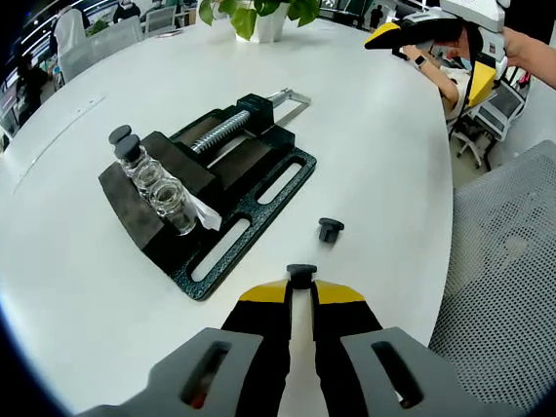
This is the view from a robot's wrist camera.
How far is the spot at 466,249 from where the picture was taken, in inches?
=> 5.6 inches
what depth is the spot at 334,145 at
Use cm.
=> 20.8 centimetres
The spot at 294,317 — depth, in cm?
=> 11.8 centimetres
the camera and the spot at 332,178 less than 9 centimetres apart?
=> No
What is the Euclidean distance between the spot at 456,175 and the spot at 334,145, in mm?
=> 1962 millimetres
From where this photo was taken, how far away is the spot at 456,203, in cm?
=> 18.5 centimetres
